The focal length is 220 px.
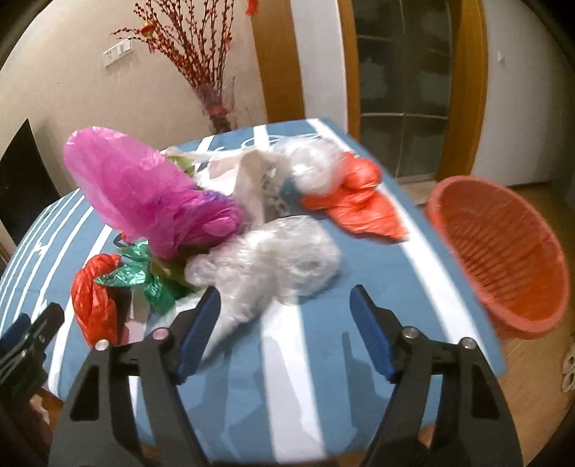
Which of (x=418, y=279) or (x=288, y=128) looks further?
(x=288, y=128)

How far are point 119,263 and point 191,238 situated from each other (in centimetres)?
11.9

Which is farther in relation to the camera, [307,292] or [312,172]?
[312,172]

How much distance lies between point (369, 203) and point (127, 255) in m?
0.252

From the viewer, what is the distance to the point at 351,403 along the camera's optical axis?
100mm

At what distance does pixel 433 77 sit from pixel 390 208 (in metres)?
1.537

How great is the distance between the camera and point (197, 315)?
8.4cm

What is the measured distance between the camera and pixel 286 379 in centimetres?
11.7

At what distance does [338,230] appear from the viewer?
0.677 feet

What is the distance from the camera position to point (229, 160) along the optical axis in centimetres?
19.1

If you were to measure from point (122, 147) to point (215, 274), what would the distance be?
105 millimetres

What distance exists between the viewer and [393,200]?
23.0 centimetres

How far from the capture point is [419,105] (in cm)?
108.6

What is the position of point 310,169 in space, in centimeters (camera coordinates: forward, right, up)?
(21.2, 2.4, 6.5)

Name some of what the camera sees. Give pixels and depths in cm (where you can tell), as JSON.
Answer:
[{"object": "orange basket", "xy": [503, 252]}, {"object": "pink bag", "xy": [144, 194], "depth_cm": 12.6}, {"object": "clear bag", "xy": [273, 262]}, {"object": "green foil bag", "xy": [144, 277], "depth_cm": 15.8}, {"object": "orange bag", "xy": [95, 298]}, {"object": "wood-framed glass door", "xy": [406, 72]}]

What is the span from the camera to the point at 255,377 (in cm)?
11.9

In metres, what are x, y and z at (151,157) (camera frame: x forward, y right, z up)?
(0.112, -0.083, 0.048)

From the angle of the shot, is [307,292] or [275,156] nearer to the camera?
[307,292]
